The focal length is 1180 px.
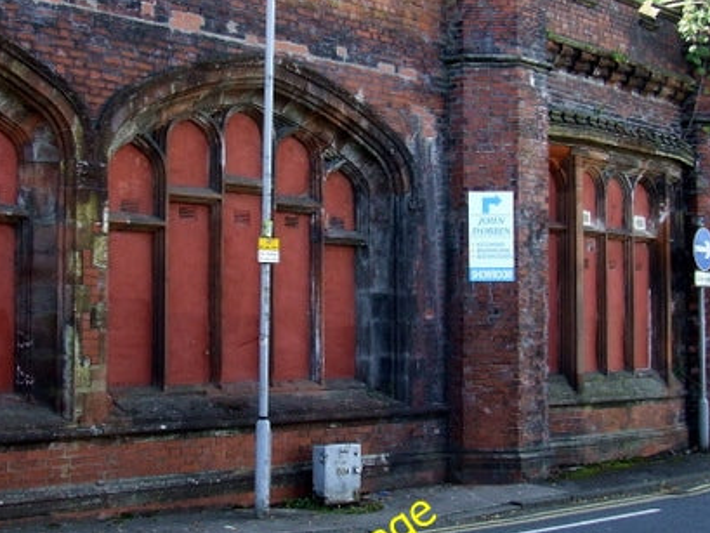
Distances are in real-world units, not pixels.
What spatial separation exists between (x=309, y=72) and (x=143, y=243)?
2.97m

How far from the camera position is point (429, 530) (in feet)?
40.0

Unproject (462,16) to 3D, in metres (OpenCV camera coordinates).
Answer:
(1.43, -3.33, 15.74)

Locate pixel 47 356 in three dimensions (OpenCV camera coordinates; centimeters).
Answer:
(-310, 91, 1182)

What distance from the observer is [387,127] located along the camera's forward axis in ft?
49.2

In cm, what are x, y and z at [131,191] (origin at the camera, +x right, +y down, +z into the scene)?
(-243, -81, 1275)

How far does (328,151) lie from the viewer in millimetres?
14885

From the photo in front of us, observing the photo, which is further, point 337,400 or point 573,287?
point 573,287

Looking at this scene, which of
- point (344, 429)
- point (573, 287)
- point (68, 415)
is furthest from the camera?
point (573, 287)

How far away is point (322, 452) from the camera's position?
1317 centimetres

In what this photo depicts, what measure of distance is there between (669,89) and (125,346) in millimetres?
11184

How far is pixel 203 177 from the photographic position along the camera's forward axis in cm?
1348

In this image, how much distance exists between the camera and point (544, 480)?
15.4m

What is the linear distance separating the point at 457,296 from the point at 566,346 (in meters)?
3.23

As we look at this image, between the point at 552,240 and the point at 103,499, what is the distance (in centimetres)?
885

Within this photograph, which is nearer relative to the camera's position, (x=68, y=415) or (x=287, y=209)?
(x=68, y=415)

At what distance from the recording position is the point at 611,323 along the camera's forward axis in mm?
19166

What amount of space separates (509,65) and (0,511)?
865 centimetres

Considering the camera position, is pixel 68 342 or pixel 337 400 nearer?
pixel 68 342

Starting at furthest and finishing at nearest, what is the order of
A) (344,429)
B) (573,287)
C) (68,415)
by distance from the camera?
(573,287) > (344,429) > (68,415)

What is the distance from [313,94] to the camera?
14133 millimetres

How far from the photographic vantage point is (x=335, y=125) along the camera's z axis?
48.1 ft

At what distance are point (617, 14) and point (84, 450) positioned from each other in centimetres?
1135
